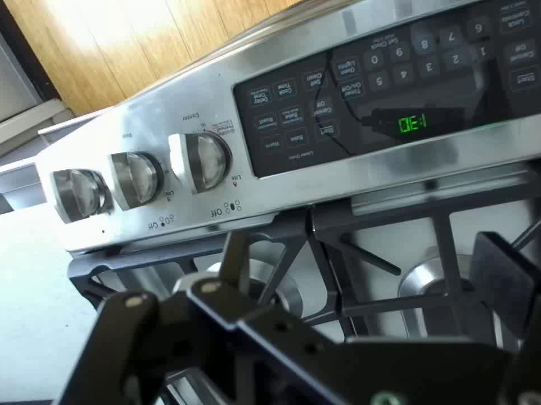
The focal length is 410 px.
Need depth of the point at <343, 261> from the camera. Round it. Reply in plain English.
Looks like 40 cm.
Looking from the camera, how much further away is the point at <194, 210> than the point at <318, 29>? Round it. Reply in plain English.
Around 10 cm, I think.
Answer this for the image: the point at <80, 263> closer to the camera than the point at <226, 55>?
no
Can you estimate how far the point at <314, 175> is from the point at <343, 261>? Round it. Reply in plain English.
Estimated: 10 cm.
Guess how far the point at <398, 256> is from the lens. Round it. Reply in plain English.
Around 39 cm.
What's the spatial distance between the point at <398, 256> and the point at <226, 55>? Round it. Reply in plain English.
Looks like 24 cm.
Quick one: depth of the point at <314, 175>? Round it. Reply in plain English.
The point at <314, 175> sits about 35 cm away.
